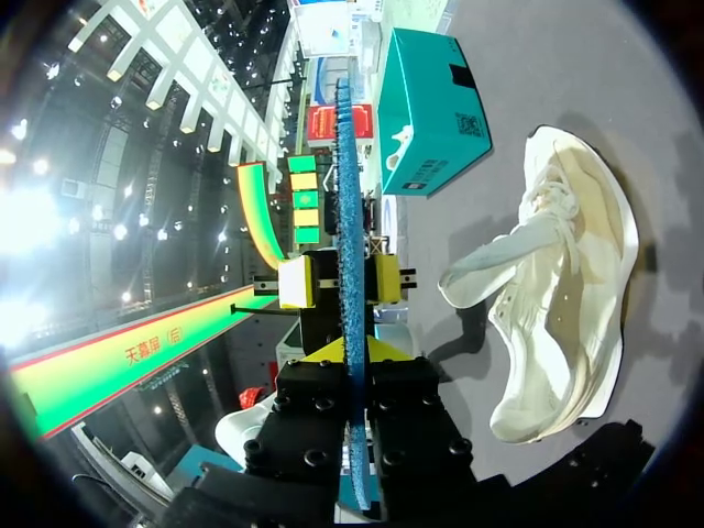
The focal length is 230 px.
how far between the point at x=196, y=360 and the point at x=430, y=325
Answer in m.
about 6.64 m

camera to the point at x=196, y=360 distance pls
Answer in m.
about 4.69 m

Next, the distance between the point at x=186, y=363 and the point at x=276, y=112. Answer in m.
about 8.61 m

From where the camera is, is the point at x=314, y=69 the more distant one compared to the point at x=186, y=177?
yes

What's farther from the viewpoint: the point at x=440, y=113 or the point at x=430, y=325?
the point at x=430, y=325

